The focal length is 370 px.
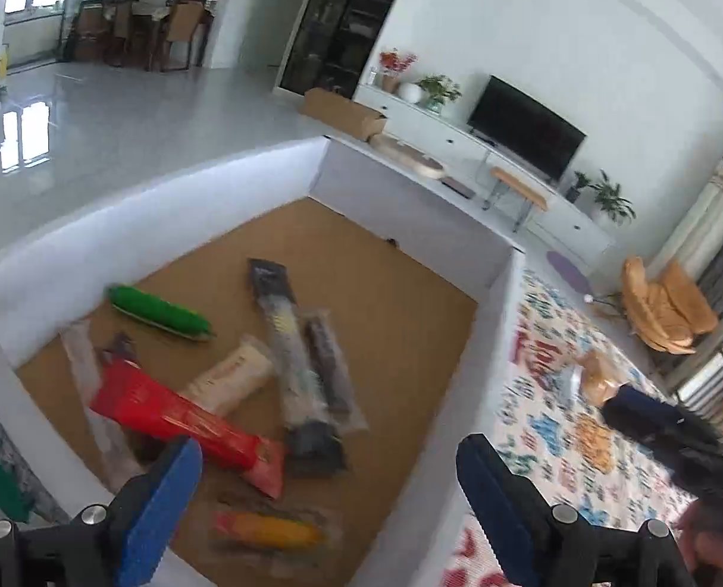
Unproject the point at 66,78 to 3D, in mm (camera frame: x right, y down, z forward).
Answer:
(-2659, -2194, 2168)

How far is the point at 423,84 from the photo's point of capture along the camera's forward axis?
2615 millimetres

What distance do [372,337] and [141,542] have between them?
12.04 inches

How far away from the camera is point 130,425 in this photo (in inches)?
6.47

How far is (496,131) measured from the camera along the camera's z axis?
101.40 inches

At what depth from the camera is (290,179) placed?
44.3cm

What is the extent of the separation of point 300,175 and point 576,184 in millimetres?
2765

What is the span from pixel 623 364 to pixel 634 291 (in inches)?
59.73

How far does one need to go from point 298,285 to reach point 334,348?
0.09m

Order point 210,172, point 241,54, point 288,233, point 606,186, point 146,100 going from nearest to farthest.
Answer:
point 210,172, point 288,233, point 146,100, point 606,186, point 241,54

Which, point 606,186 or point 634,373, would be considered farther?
point 606,186

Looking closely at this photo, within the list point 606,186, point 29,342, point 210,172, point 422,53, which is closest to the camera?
point 29,342

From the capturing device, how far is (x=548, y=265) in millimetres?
2268

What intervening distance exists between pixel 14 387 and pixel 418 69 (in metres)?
3.20

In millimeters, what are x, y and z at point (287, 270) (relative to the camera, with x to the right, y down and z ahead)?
(-76, -25, 376)

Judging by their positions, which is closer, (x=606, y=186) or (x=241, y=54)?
(x=606, y=186)

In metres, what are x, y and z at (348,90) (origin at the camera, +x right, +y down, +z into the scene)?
(-0.073, -1.754, 2.804)

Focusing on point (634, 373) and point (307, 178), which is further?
point (634, 373)

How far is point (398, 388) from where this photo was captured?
1.043 feet

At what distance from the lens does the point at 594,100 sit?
212.5cm

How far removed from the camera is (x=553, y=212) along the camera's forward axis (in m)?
2.51

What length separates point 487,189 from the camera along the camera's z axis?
2.66 m

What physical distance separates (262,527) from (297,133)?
2.49 meters
